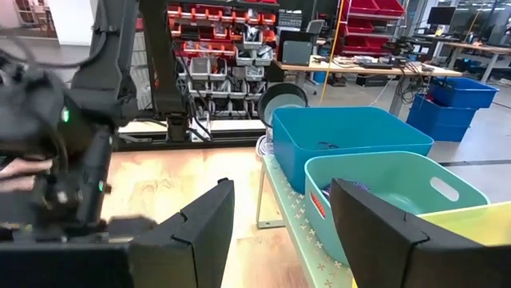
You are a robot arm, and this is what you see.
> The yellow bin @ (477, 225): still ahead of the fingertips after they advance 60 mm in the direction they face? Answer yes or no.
Yes.
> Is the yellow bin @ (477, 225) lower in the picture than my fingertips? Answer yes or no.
Yes.
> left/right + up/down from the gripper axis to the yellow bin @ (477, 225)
Right: 176 mm; down: 83 mm.
